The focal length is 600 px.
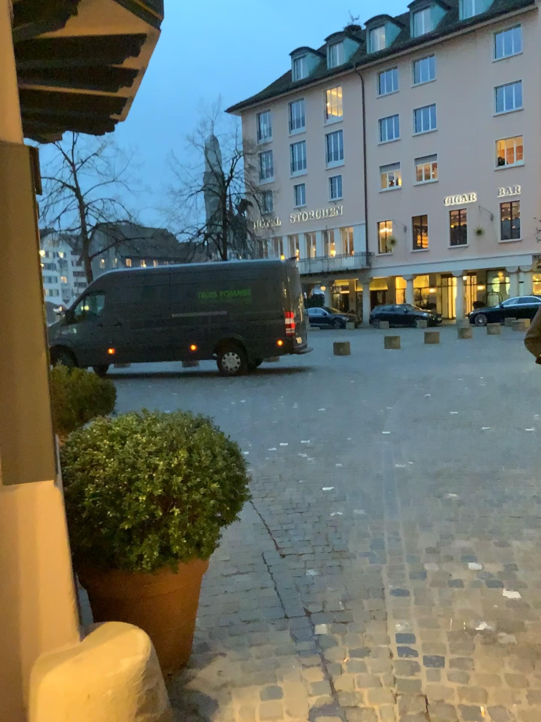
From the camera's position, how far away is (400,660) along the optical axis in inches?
93.4

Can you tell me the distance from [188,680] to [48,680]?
75 cm

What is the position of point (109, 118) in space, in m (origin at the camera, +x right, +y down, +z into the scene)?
(-1.19, -1.75, 4.47)

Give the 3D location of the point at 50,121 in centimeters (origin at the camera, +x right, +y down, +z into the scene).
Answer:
(-161, -170, 440)

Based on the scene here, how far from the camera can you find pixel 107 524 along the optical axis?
2.10 m

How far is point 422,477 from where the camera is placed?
4855 mm

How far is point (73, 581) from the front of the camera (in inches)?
76.5

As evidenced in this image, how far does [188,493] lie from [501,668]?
1.36 metres

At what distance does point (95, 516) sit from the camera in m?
2.11

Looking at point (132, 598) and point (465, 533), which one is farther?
point (465, 533)

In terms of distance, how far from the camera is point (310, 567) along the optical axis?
131 inches

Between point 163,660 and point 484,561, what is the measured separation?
181 centimetres

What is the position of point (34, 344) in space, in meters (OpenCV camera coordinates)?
(-0.69, -0.03, 1.74)

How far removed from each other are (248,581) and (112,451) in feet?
4.53

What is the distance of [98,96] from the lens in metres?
4.21

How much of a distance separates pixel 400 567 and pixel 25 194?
262 cm

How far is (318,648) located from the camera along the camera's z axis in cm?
248

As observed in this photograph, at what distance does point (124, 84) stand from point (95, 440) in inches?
108

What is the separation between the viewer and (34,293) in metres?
1.75
